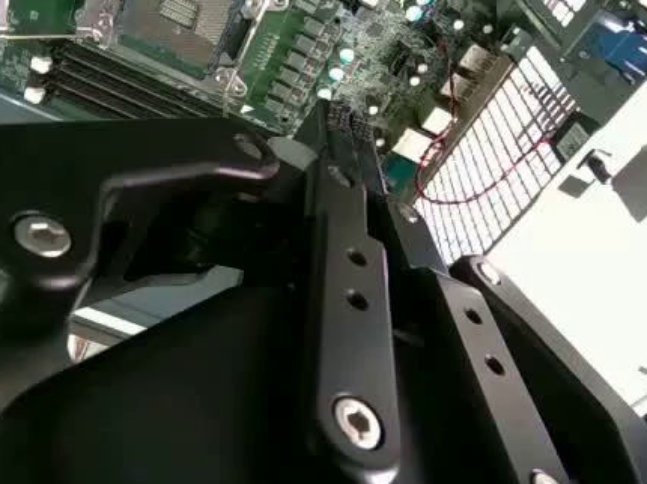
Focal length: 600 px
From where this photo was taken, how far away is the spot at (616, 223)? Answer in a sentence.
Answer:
The z-distance from the camera to the spot at (616, 223) is 43.2 cm.
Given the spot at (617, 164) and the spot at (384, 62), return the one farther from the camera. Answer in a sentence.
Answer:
As for the spot at (617, 164) and the spot at (384, 62), the farther away is the spot at (384, 62).
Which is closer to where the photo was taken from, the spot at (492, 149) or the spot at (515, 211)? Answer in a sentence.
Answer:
Of the spot at (515, 211) and the spot at (492, 149), the one nearer the lens is the spot at (515, 211).
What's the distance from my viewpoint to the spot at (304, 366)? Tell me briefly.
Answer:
The scene depth at the spot at (304, 366) is 7.4 cm.
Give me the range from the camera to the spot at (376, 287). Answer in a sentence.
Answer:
The range from the camera to the spot at (376, 287) is 9.5 cm.
